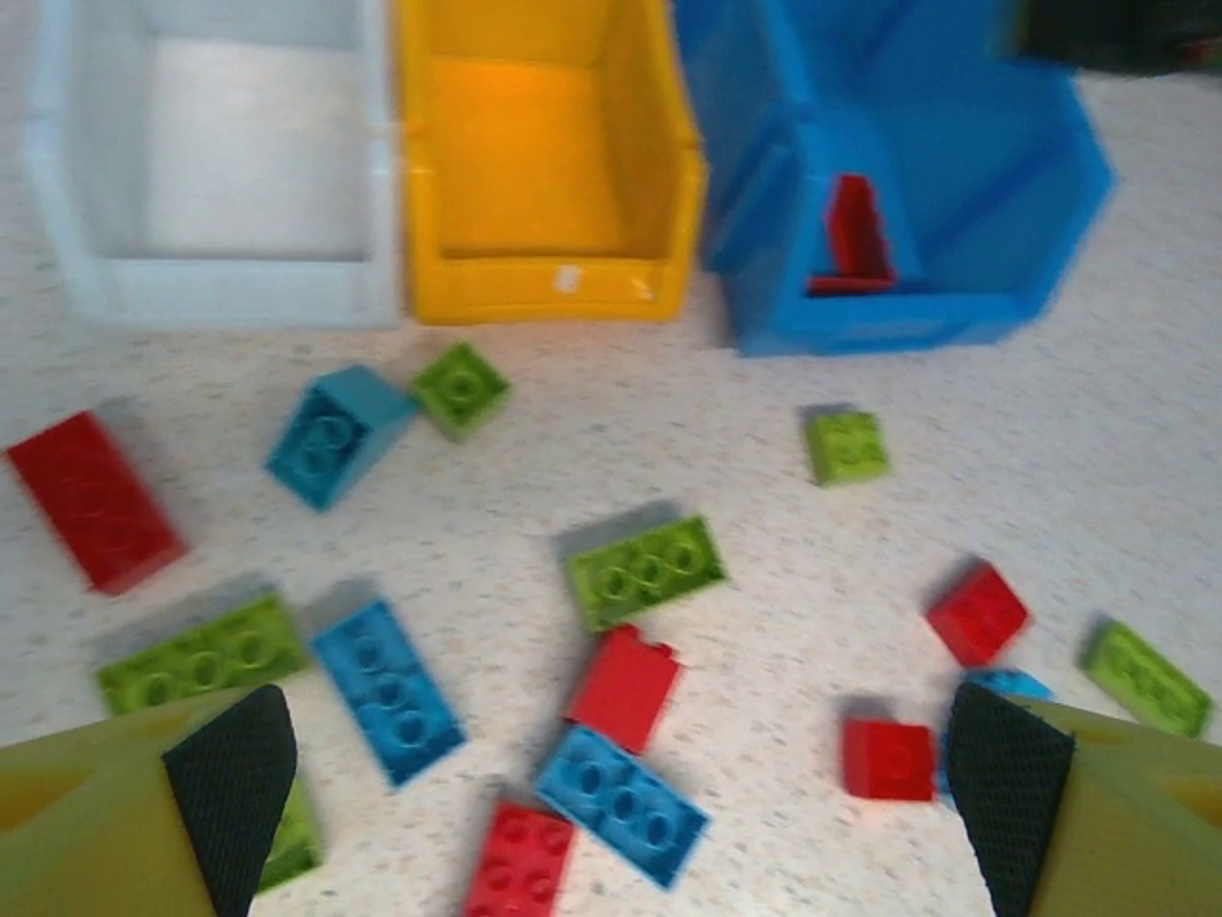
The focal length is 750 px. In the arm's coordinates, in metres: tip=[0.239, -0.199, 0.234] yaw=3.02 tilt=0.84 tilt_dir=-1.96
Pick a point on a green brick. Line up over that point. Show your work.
Green brick: at (625, 577)
Going straight down, the gripper lands at: (470, 715)
Error right in the picture ≈ 0.059 m
Error up in the picture ≈ 0.056 m
Picture right, in the arm's axes = (cos(yaw), sin(yaw)) = (cos(3.02), sin(3.02)) = (-0.993, 0.121)
Picture up, in the arm's axes = (-sin(yaw), cos(yaw)) = (-0.121, -0.993)
Move = error right · picture right + error up · picture up = 0.059 · (-0.993, 0.121) + 0.056 · (-0.121, -0.993) = (-0.065, -0.048) m
Goal = tip + move = (0.239, -0.199) + (-0.065, -0.048) = (0.174, -0.247) m
Distance to move = √((-0.065)² + (-0.048)²) = 0.081 m
Lined up before moving (within 0.02 m)? 0.081 ≥ 0.02, so no
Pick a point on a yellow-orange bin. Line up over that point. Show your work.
Yellow-orange bin: at (554, 186)
Going straight down, the gripper lands at: (470, 715)
Error right in the picture ≈ 0.026 m
Error up in the picture ≈ 0.257 m
Picture right, in the arm's axes = (cos(yaw), sin(yaw)) = (cos(3.02), sin(3.02)) = (-0.993, 0.121)
Picture up, in the arm's axes = (-sin(yaw), cos(yaw)) = (-0.121, -0.993)
Move = error right · picture right + error up · picture up = 0.026 · (-0.993, 0.121) + 0.257 · (-0.121, -0.993) = (-0.057, -0.252) m
Goal = tip + move = (0.239, -0.199) + (-0.057, -0.252) = (0.182, -0.451) m
Distance to move = √((-0.057)² + (-0.252)²) = 0.258 m
Lined up before moving (within 0.02 m)? 0.258 ≥ 0.02, so no
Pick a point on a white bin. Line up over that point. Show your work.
White bin: at (214, 138)
Going straight down, the gripper lands at: (470, 715)
Error right in the picture ≈ -0.136 m
Error up in the picture ≈ 0.255 m
Picture right, in the arm's axes = (cos(yaw), sin(yaw)) = (cos(3.02), sin(3.02)) = (-0.993, 0.121)
Picture up, in the arm's axes = (-sin(yaw), cos(yaw)) = (-0.121, -0.993)
Move = error right · picture right + error up · picture up = -0.136 · (-0.993, 0.121) + 0.255 · (-0.121, -0.993) = (0.104, -0.270) m
Goal = tip + move = (0.239, -0.199) + (0.104, -0.270) = (0.343, -0.469) m
Distance to move = √(0.104² + (-0.270)²) = 0.289 m
Lined up before moving (within 0.02 m)? 0.289 ≥ 0.02, so no
